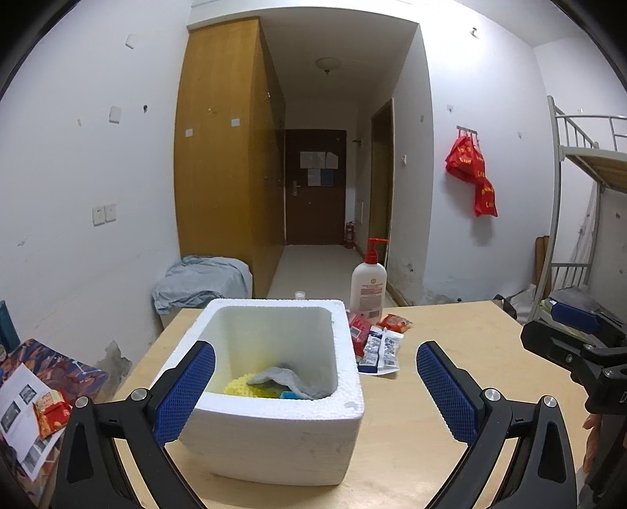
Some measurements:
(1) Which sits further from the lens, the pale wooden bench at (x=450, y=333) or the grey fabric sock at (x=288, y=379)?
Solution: the pale wooden bench
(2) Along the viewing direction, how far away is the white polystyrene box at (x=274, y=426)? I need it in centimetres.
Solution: 14.5cm
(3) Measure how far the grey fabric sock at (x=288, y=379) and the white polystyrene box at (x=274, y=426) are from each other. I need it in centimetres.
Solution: 10.9cm
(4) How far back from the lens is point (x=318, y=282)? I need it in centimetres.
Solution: 272.2cm
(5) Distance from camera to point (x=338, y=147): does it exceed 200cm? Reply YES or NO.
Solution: YES
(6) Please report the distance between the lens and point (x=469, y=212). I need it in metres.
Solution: 1.521m
